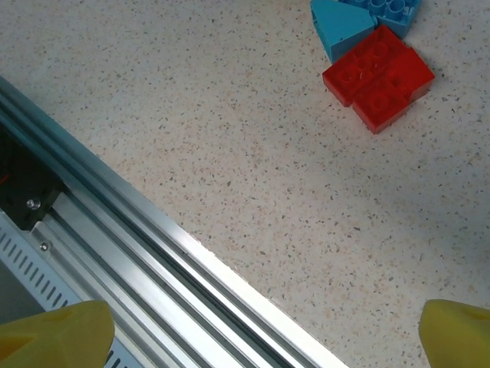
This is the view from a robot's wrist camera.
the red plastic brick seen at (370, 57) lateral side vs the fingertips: right
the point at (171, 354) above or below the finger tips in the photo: below
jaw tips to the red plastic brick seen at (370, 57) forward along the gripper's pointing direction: 0.220 meters
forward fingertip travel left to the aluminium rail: 0.144 meters
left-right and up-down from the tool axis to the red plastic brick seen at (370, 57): right: 0.089 meters, then up: 0.061 meters
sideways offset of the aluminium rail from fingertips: left: 0.063 meters
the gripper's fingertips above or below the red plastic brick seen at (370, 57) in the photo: below
